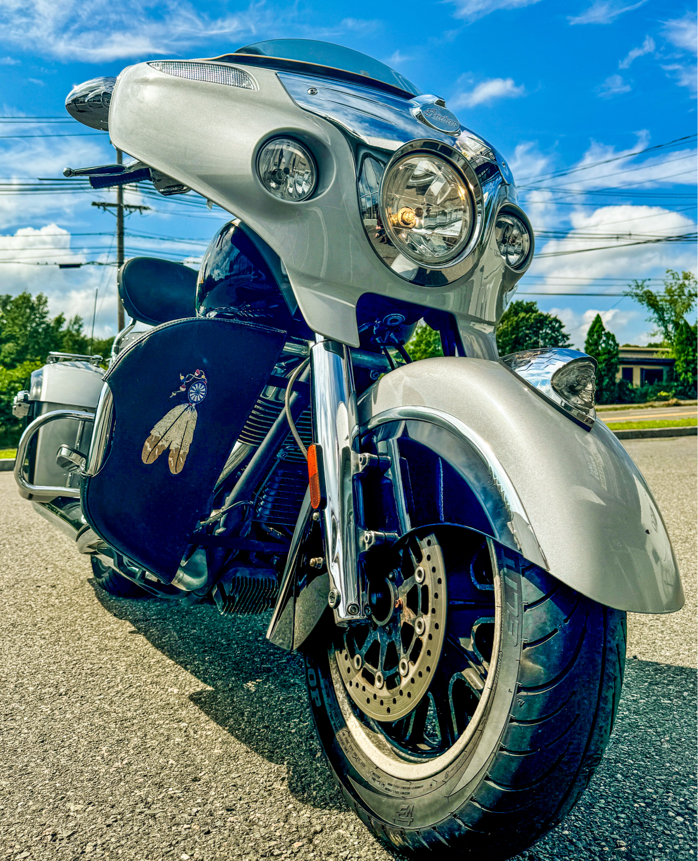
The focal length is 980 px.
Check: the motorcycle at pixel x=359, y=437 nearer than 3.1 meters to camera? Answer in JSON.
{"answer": true}
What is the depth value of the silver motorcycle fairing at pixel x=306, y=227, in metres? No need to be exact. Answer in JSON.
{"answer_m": 1.4}
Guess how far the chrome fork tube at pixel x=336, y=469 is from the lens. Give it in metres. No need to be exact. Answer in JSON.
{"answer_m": 1.4}
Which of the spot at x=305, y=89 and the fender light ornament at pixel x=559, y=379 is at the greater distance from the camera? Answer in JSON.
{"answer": "spot at x=305, y=89"}
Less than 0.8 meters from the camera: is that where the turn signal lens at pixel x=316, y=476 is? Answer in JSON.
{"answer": false}
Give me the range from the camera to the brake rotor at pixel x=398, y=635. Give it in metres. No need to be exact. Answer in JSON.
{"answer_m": 1.3}
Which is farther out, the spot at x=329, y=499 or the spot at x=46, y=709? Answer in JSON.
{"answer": "spot at x=46, y=709"}
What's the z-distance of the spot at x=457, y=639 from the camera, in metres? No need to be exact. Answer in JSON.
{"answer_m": 1.3}
